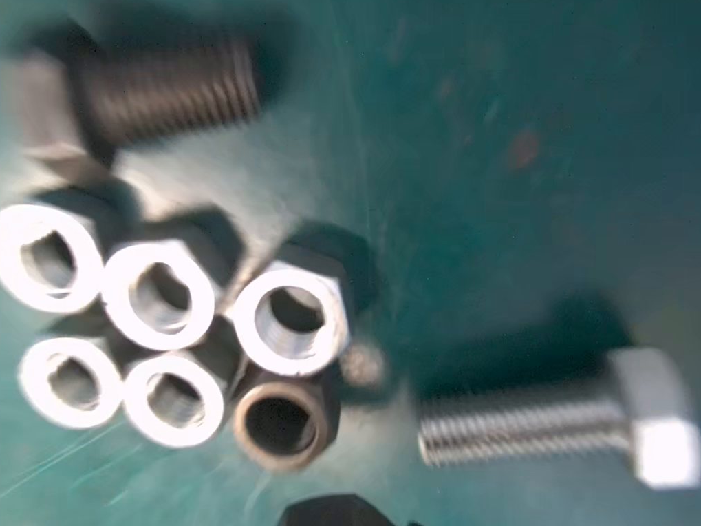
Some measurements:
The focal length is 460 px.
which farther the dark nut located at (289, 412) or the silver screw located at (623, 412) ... The dark nut.
